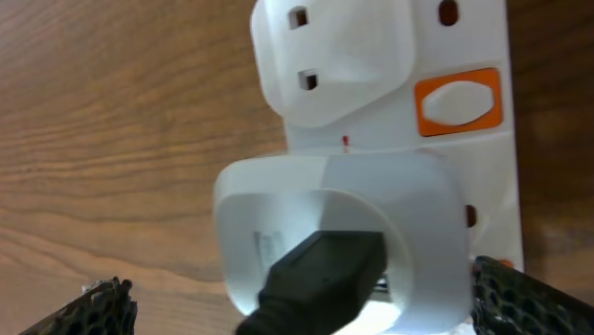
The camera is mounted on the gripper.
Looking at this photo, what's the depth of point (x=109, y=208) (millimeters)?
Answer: 210
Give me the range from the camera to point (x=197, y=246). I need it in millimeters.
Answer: 181
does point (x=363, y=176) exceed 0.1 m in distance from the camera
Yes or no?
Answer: No.
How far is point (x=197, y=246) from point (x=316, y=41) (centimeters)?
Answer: 13
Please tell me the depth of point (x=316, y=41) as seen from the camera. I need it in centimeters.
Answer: 10
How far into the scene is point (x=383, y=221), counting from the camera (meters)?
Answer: 0.07
